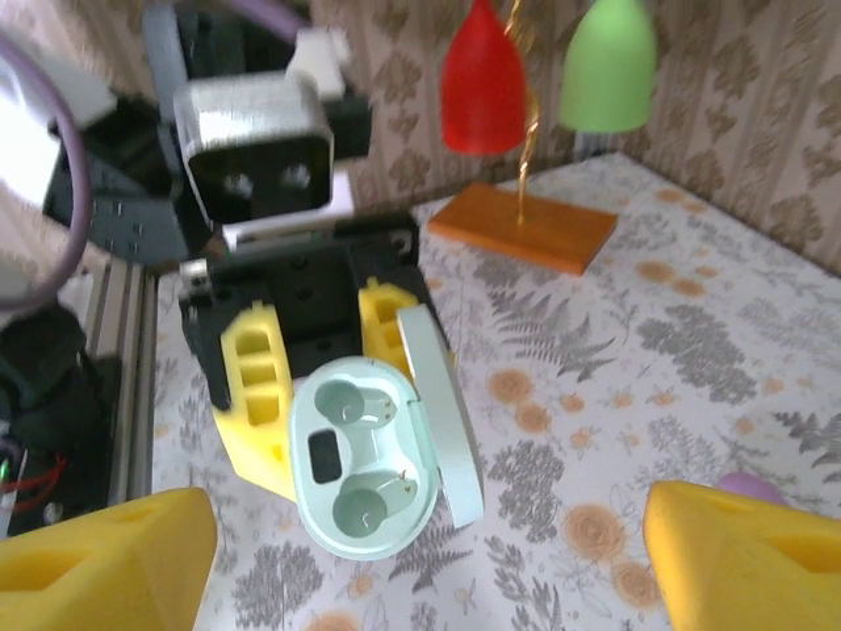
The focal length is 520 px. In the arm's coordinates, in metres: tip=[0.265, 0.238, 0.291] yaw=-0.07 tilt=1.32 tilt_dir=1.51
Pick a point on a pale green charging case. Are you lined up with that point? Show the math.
Pale green charging case: at (377, 441)
Where the gripper would land if lowered straight down: below the picture
Gap right in the picture ≈ -0.017 m
Gap up in the picture ≈ 0.044 m
Picture right, in the arm's axes = (cos(yaw), sin(yaw)) = (cos(-0.07), sin(-0.07)) = (0.998, -0.070)
Picture up, in the arm's axes = (-sin(yaw), cos(yaw)) = (0.070, 0.998)
Move = gap right * picture right + gap up * picture up = -0.017 * (0.998, -0.070) + 0.044 * (0.070, 0.998) = (-0.014, 0.045) m
Target = tip + move = (0.265, 0.238) + (-0.014, 0.045) = (0.251, 0.283) m
Distance to move = sqrt((-0.014)^2 + 0.045^2) = 0.047 m
Lined up (within 0.02 m)? 0.047 >= 0.02, so no
